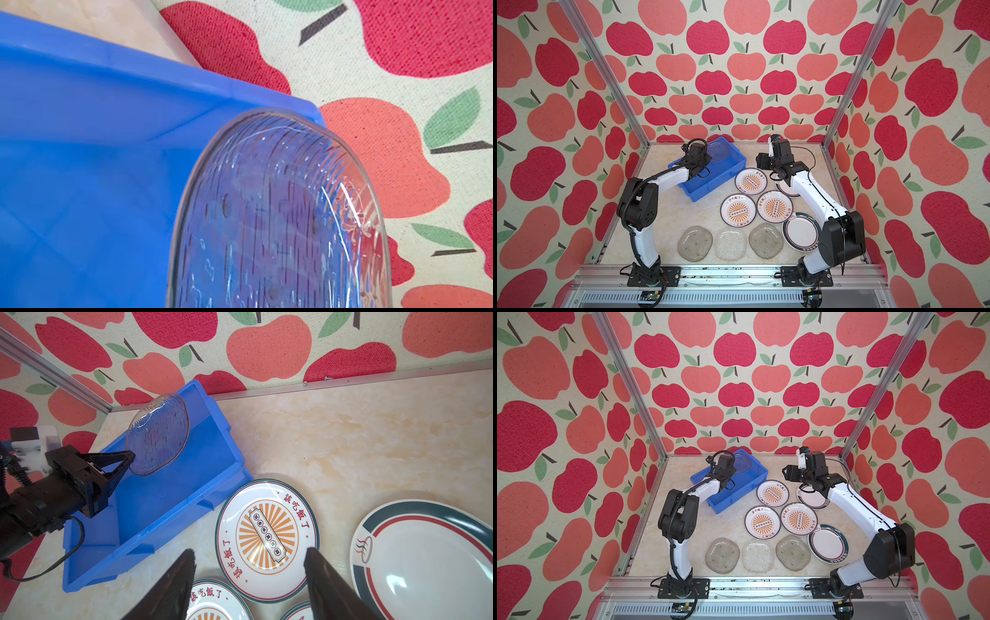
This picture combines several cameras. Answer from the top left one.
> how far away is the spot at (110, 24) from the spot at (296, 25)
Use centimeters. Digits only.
16.4
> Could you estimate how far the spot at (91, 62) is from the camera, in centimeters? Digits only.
10.7
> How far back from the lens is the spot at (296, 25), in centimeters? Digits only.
29.5
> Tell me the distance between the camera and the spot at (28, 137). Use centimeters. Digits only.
15.6
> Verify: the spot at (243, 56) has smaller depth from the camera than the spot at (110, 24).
no
